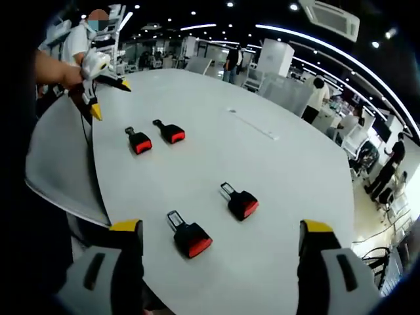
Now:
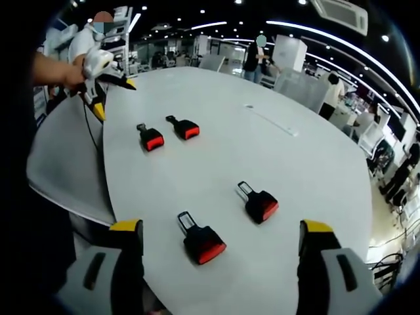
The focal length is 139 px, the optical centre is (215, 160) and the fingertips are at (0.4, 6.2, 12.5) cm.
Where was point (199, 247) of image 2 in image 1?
[188, 242]
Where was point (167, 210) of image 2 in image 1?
[156, 210]
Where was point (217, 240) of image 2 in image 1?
[204, 235]
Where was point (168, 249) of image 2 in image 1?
[160, 244]
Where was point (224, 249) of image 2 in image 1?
[210, 244]
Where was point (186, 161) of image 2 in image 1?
[173, 164]
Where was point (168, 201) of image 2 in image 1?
[157, 202]
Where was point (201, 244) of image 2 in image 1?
[190, 239]
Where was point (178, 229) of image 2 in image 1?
[168, 226]
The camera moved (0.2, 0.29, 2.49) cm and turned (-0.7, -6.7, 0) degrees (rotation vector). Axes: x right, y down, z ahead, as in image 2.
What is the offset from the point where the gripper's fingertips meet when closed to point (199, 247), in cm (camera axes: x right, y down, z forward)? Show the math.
Same point in image 1: (188, 242)
Lens distortion: too large to triangulate
Estimated depth ≈ 16.1 cm
Right of the camera ≈ -2.1 cm
Down from the camera ≈ 11.8 cm
Offset = (right, down, depth) - fingertips = (-2.1, 11.8, 16.1) - (0.4, 6.2, 12.5) = (-2.5, 5.6, 3.6) cm
Between the fingers? no
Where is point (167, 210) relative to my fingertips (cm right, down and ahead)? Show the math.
Same point in image 1: (156, 210)
Lens distortion: too large to triangulate
Estimated depth ≈ 22.2 cm
Right of the camera ≈ -8.5 cm
Down from the camera ≈ 8.9 cm
Offset = (right, down, depth) - fingertips = (-8.5, 8.9, 22.2) - (0.4, 6.2, 12.5) = (-8.9, 2.7, 9.7) cm
Between the fingers? no
